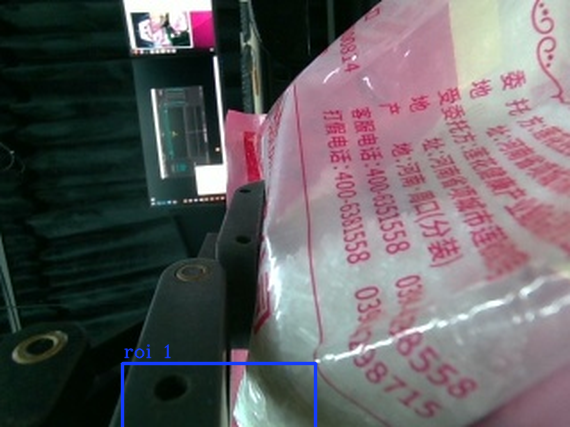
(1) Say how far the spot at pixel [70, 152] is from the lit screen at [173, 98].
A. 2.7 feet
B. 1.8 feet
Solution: A. 2.7 feet
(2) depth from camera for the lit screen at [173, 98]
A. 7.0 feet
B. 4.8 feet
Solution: A. 7.0 feet
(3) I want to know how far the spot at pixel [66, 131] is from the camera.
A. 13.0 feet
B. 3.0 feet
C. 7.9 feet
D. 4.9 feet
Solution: C. 7.9 feet
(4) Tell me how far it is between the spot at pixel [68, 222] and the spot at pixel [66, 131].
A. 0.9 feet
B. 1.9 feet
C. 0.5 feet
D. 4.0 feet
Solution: B. 1.9 feet
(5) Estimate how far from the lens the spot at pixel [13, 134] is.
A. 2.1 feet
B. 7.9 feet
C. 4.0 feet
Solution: B. 7.9 feet
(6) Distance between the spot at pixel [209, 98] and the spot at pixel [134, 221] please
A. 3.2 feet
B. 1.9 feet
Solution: A. 3.2 feet
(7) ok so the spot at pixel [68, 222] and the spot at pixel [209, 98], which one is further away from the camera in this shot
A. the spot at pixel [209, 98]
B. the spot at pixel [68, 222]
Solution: B. the spot at pixel [68, 222]
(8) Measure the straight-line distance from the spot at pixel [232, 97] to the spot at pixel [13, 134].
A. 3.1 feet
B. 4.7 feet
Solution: B. 4.7 feet
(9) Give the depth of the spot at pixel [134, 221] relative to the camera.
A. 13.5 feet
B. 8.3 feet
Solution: B. 8.3 feet
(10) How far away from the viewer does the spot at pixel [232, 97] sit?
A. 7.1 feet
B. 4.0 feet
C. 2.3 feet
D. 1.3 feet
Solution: A. 7.1 feet
